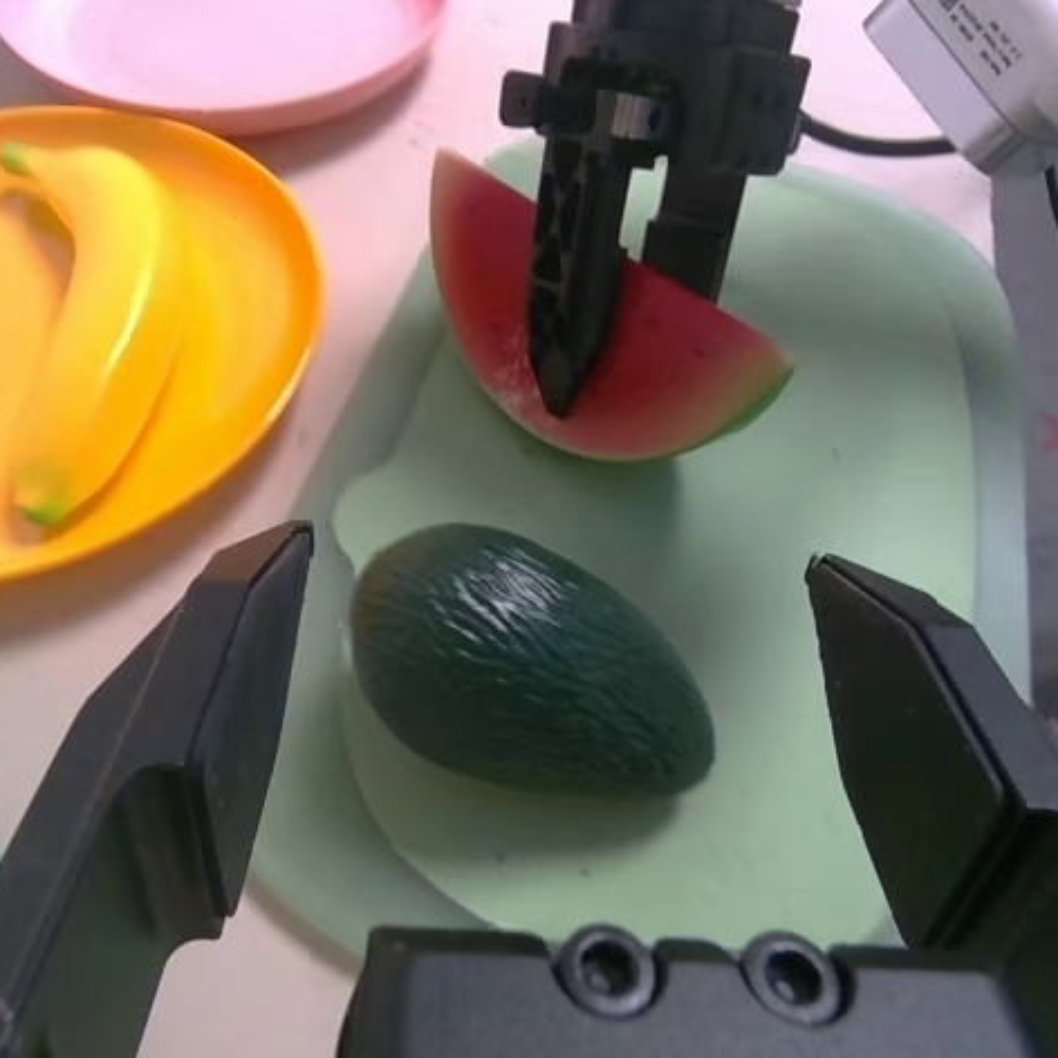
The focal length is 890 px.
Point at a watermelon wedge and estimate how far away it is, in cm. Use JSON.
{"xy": [684, 375], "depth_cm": 24.0}
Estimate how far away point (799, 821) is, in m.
0.231
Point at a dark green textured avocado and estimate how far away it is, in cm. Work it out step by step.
Position in the image: (505, 664)
Opposite edges: (506, 785), (563, 559)
Apparent size = sqrt((563 - 506)^2 + (785 - 559)^2) = 233 px
Physical size: about 5.3 cm
Distance from the camera = focal length * physical size / apparent size = 890 * 5.3 / 233 = 20.2 cm
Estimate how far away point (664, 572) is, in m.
0.270
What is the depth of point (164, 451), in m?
0.277
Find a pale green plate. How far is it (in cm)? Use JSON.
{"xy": [884, 462], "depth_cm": 29.3}
